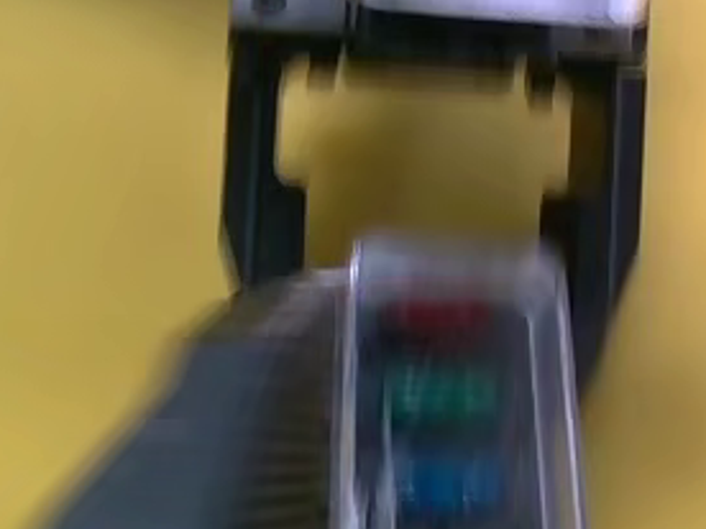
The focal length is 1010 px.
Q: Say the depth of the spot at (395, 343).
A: 0.168 m
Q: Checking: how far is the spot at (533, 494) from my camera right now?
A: 0.160 m
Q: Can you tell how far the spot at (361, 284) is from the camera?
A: 0.166 m
